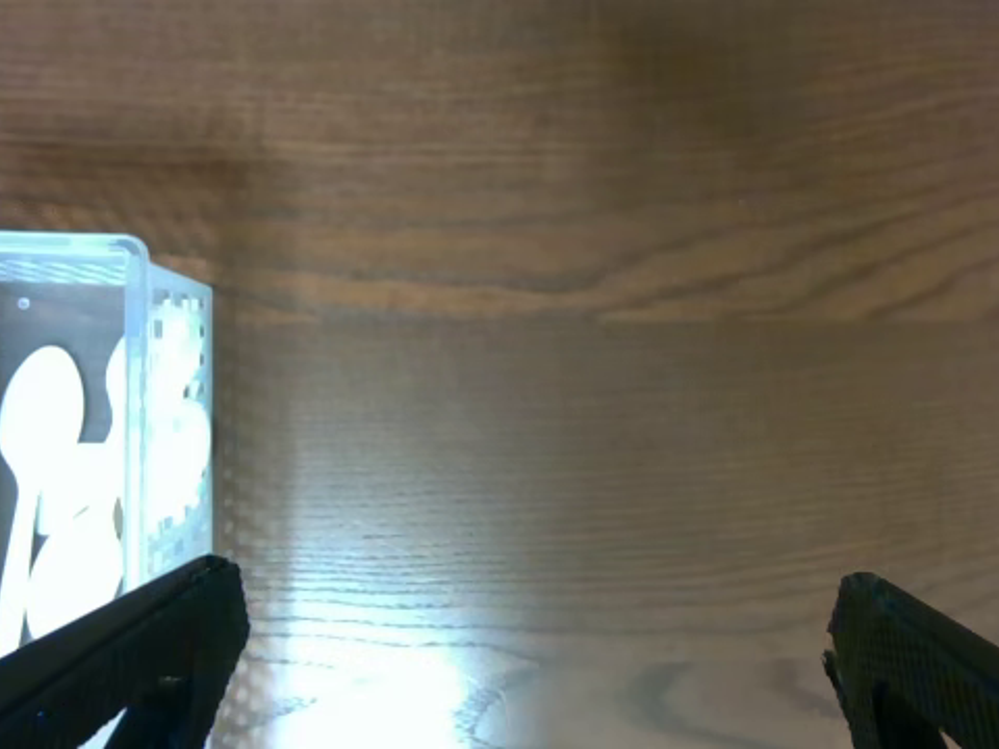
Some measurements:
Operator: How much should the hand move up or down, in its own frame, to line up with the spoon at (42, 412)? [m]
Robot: down 0.082
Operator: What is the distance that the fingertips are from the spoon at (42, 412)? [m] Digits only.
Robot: 0.331
